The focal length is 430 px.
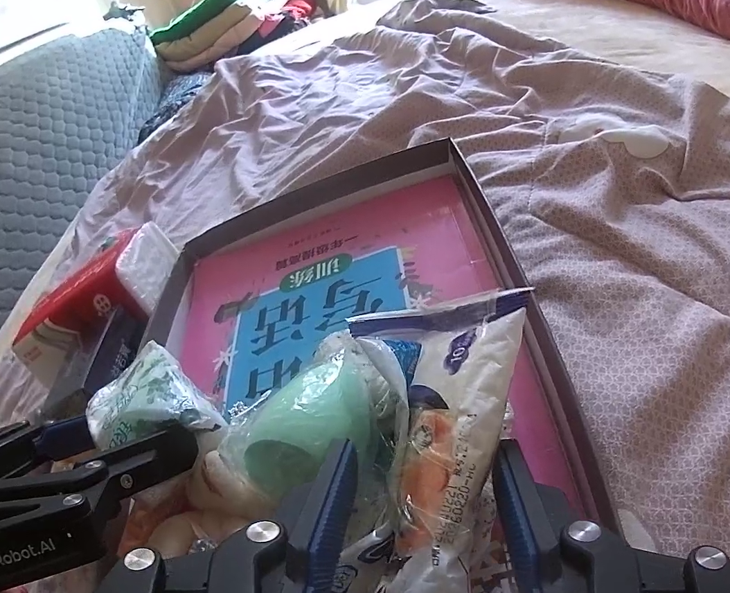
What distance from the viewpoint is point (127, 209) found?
60.2 cm

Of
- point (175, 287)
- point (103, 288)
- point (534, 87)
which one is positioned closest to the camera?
point (103, 288)

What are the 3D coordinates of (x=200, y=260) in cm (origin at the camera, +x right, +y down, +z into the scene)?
(-13.7, -3.1, 33.6)

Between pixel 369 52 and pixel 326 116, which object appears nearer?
pixel 326 116

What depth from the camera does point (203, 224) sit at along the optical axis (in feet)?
1.478

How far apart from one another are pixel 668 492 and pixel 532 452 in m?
0.056

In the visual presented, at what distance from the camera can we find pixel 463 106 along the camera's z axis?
379mm

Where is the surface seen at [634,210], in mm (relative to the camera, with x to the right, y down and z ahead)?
(152, -53, 208)

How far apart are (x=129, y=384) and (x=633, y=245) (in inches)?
9.79

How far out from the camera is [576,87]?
1.088 ft

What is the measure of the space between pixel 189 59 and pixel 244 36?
0.885ft

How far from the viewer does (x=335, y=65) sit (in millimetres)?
715

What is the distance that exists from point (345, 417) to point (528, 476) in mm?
67

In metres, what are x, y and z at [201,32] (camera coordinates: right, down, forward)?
(-0.770, -1.187, 1.556)

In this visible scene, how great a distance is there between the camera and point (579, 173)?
236 mm

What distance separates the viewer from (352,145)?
0.359 metres

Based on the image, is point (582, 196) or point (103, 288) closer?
point (582, 196)

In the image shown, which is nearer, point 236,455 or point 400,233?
point 236,455

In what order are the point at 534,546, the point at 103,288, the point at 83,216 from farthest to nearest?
the point at 83,216
the point at 103,288
the point at 534,546

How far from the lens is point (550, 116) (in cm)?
32.1

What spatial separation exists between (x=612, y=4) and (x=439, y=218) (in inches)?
29.33

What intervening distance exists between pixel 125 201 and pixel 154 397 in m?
0.658

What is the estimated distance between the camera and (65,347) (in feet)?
0.953
